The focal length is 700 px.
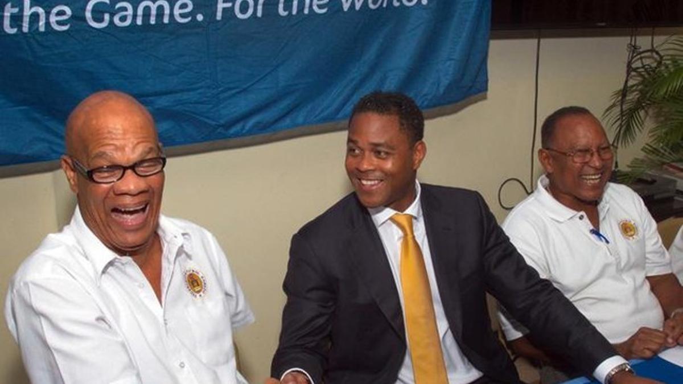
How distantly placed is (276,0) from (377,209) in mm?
829

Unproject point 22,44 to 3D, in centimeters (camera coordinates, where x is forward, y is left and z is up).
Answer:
(196, 89, 41)

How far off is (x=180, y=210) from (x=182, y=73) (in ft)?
1.66

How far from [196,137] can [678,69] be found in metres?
2.08

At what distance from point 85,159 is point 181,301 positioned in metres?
0.41

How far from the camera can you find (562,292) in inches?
89.7

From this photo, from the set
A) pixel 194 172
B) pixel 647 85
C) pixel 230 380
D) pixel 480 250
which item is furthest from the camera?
pixel 647 85

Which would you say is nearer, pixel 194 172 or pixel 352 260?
pixel 352 260

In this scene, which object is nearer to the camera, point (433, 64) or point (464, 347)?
point (464, 347)

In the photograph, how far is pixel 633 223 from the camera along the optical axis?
2404 millimetres

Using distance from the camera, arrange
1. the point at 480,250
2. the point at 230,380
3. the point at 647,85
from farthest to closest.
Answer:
the point at 647,85
the point at 480,250
the point at 230,380

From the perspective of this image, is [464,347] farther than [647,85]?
No

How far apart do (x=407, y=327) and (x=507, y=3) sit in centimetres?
166

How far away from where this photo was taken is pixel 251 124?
2426 millimetres

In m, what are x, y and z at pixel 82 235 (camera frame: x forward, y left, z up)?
(1.61, 0.59, -0.10)

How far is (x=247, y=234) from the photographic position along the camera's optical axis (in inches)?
105

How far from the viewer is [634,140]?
12.3 ft

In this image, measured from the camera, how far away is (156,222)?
174 cm

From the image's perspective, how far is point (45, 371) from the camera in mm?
1493

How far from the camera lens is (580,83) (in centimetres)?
350

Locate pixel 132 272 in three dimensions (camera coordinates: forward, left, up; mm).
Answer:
(1647, 489, -188)

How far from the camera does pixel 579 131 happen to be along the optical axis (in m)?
2.36

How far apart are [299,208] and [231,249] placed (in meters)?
0.32
